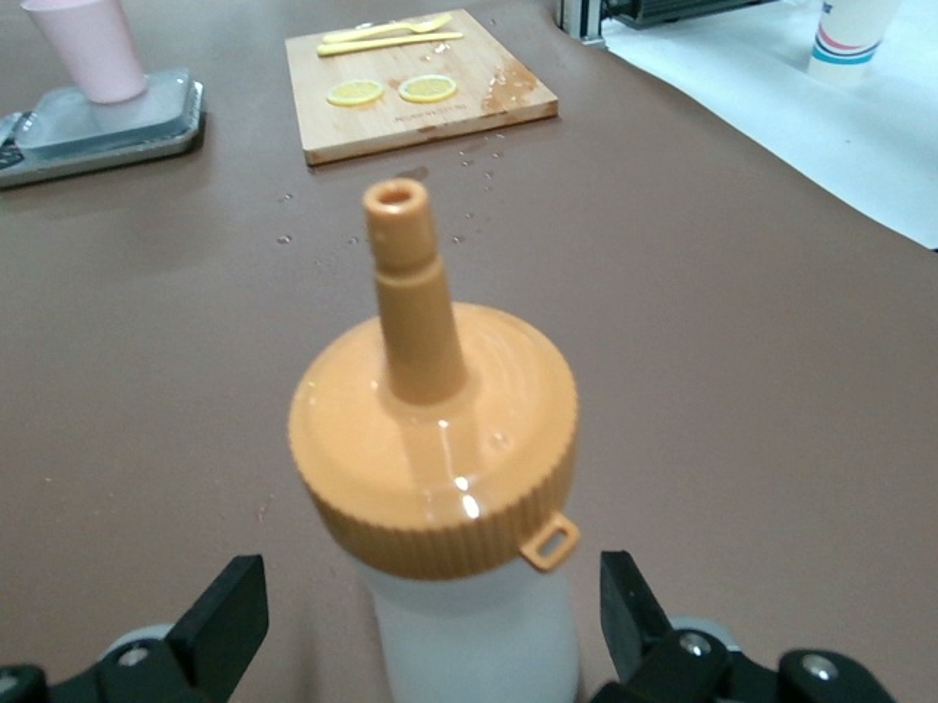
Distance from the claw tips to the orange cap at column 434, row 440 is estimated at 8.4 cm.
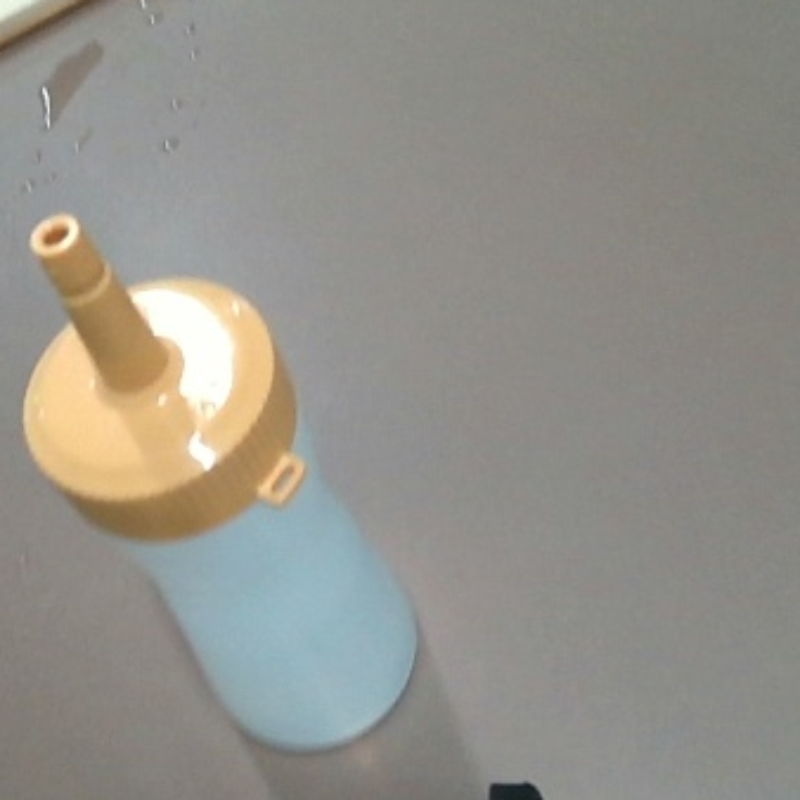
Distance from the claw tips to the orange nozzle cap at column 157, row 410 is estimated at 7.1 cm.
